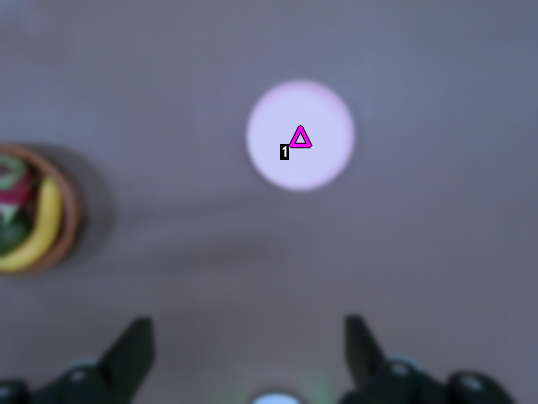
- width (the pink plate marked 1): 19.6 cm
